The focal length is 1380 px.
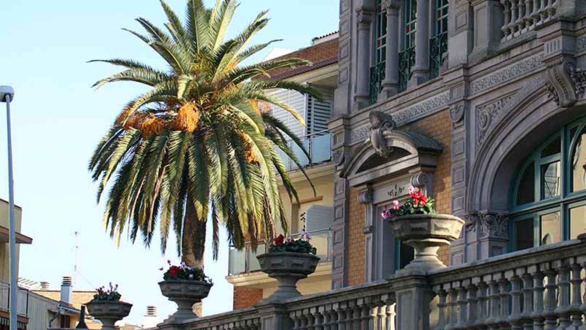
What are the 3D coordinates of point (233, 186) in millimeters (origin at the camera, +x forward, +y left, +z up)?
(29328, 1278, -458)

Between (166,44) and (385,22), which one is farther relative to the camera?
(166,44)

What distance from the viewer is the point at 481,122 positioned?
21.2 m

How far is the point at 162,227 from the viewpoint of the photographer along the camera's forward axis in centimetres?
2953

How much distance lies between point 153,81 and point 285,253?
1369 cm

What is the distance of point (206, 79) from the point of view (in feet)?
99.6

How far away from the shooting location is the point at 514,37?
67.7 feet

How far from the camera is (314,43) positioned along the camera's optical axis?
4128cm

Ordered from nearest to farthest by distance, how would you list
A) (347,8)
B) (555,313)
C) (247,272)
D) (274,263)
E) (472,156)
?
(555,313) < (274,263) < (472,156) < (347,8) < (247,272)

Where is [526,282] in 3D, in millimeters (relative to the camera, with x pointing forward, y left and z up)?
(12695, -2154, -1079)

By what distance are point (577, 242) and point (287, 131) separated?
63.8ft

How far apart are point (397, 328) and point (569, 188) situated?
6013mm

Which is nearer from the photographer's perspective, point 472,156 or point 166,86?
point 472,156

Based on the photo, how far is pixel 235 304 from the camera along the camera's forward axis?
135 ft

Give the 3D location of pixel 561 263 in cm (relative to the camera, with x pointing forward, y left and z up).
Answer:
(1220, -238, -87)

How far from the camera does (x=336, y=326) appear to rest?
16016 millimetres

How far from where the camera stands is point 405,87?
23.9 m

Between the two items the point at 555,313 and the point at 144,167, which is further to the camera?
the point at 144,167

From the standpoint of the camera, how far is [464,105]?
2153cm

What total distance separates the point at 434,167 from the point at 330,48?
688 inches

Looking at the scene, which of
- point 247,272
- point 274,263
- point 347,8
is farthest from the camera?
point 247,272

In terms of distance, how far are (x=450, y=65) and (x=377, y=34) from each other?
11.1ft

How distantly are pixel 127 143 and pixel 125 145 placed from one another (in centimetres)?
7
